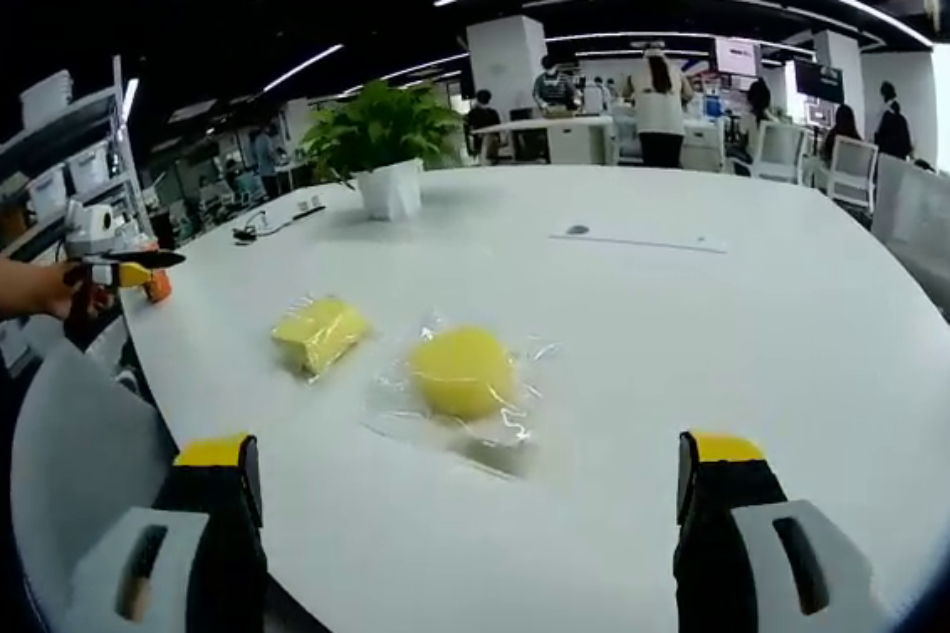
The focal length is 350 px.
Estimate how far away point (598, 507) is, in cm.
18.1
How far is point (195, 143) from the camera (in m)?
4.59
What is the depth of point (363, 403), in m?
0.30
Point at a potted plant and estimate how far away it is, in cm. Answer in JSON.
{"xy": [353, 148], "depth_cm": 71.2}
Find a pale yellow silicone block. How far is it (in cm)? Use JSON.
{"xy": [460, 370], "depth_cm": 26.7}
